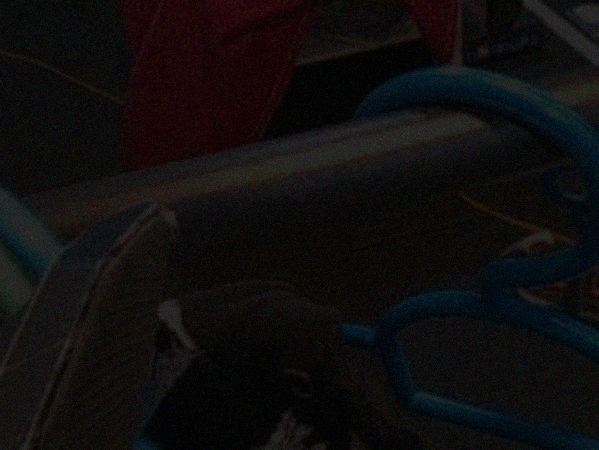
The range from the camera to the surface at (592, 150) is 13.7 centimetres.
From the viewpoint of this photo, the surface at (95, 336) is 8.2 centimetres away.
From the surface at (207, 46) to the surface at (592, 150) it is 96.4 centimetres.
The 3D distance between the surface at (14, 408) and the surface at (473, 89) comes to 9.8 centimetres.
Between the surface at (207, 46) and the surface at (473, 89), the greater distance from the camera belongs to the surface at (207, 46).
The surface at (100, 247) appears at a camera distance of 9.3 centimetres.
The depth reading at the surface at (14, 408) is 7.2 centimetres.
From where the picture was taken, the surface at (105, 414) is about 8.5 centimetres away.
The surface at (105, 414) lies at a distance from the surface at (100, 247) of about 1.9 centimetres.
